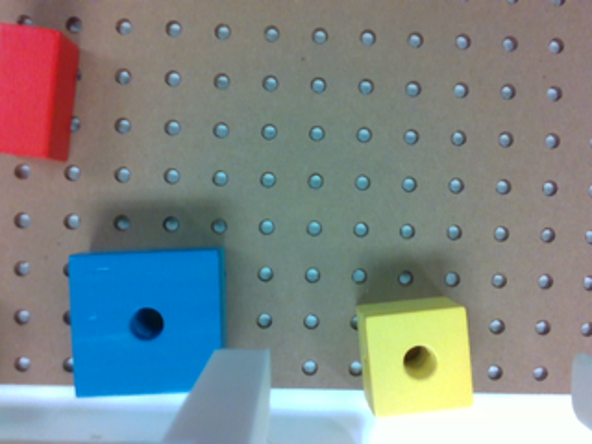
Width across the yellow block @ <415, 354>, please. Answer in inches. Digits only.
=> 2.0
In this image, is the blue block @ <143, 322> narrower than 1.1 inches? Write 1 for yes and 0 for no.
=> 0
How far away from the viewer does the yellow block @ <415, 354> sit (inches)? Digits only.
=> 11.7
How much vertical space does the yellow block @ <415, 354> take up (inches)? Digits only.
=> 1.2
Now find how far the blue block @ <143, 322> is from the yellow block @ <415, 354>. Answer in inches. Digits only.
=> 5.5
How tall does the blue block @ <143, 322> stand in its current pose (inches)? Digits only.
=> 1.2
